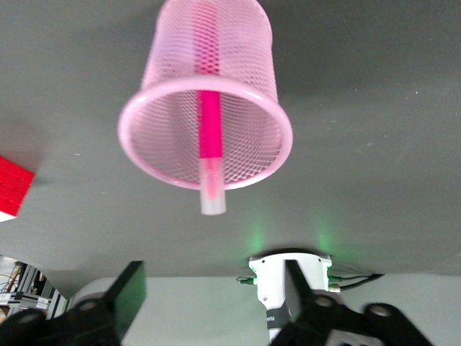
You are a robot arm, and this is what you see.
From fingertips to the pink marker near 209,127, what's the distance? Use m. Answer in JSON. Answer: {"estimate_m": 0.091}
